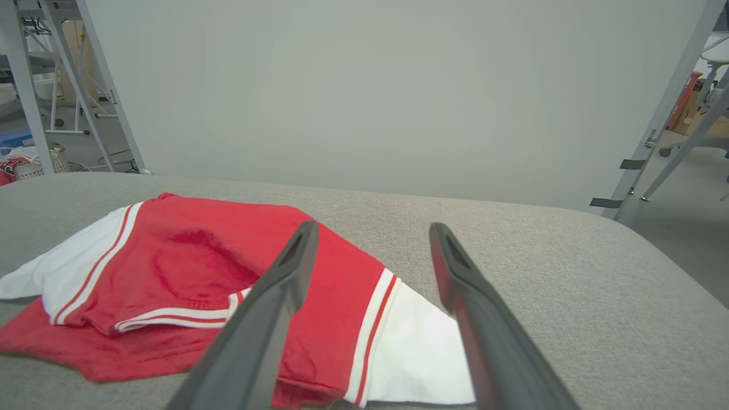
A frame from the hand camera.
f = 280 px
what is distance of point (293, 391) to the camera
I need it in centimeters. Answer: approx. 17.1 cm
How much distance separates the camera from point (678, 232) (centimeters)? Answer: approx. 107.7 cm
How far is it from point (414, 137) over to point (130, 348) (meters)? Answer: approx. 0.543 m
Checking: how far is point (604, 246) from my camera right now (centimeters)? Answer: approx. 34.1 cm
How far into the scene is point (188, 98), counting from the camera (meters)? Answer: approx. 0.638 m
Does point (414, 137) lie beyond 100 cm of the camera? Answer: no
